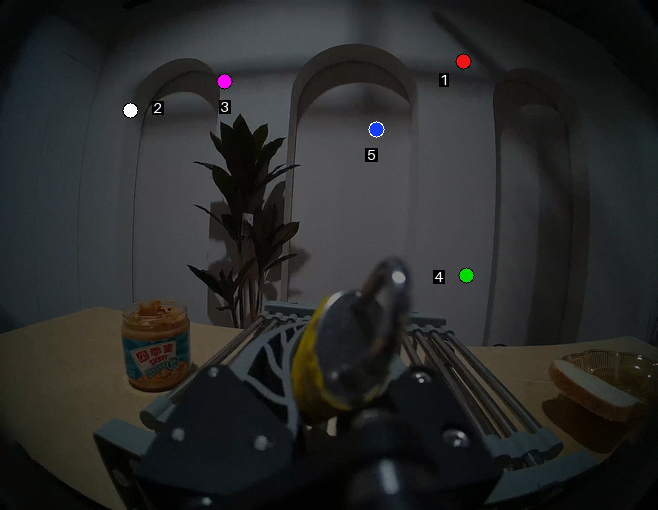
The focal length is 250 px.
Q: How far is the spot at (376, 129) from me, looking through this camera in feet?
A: Maybe 5.4 ft.
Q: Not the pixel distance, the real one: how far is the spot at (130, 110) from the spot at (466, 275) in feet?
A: The distance is about 8.7 ft.
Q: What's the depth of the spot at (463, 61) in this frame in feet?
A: It's 4.6 ft away.
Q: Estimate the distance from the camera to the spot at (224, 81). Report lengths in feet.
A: Looks like 5.0 ft.
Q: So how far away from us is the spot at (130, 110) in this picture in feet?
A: It's 5.3 ft away.
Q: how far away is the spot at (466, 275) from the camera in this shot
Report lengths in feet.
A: Close to 4.8 ft.
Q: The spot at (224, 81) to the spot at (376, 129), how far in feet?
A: Best guess: 3.5 ft.
